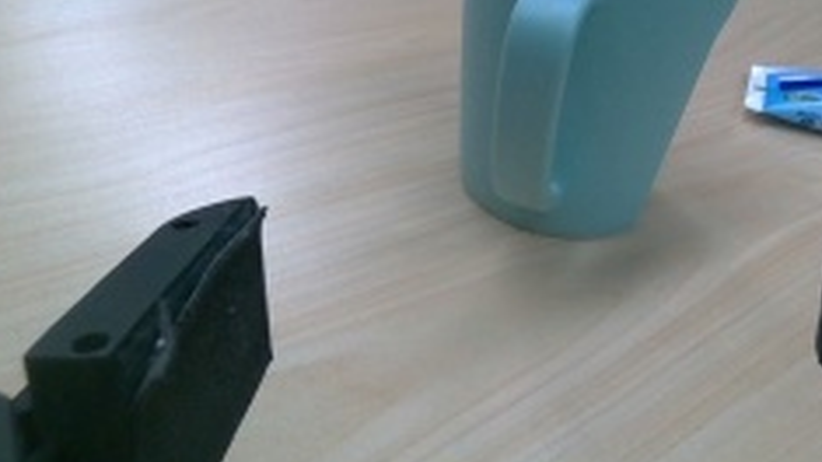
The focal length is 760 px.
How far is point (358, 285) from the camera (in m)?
0.22
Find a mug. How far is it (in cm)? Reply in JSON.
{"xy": [599, 8], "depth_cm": 19.9}
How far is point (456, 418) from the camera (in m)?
0.19
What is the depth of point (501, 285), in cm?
23.0
